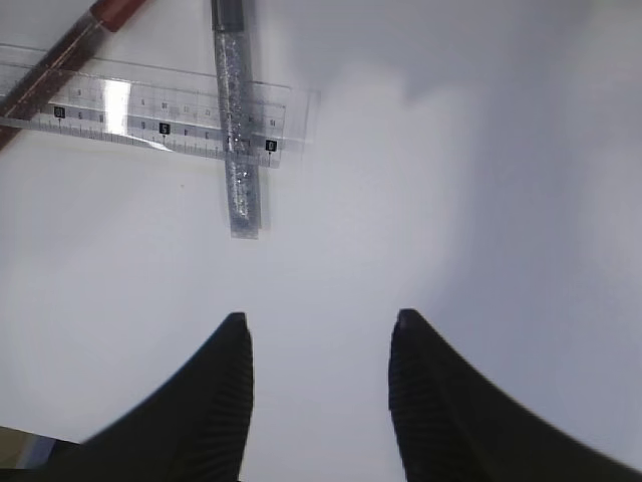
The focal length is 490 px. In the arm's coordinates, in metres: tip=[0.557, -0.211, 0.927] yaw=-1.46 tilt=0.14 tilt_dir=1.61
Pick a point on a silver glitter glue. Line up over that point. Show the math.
Silver glitter glue: at (237, 132)
Where the gripper would land: (350, 166)
Offset right in the picture ≈ -0.051 m
Offset up in the picture ≈ 0.018 m
Picture right, in the arm's axes = (cos(yaw), sin(yaw)) = (cos(-1.46), sin(-1.46)) = (0.111, -0.994)
Picture up, in the arm's axes = (-sin(yaw), cos(yaw)) = (0.994, 0.111)
Move = offset right × picture right + offset up × picture up = -0.051 × (0.111, -0.994) + 0.018 × (0.994, 0.111) = (0.012, 0.053) m
Goal = tip + move = (0.557, -0.211) + (0.012, 0.053) = (0.569, -0.158) m
Distance to move = √(0.012² + 0.053²) = 0.054 m
Already lined up (within 0.02 m)? 0.054 ≥ 0.02, so no
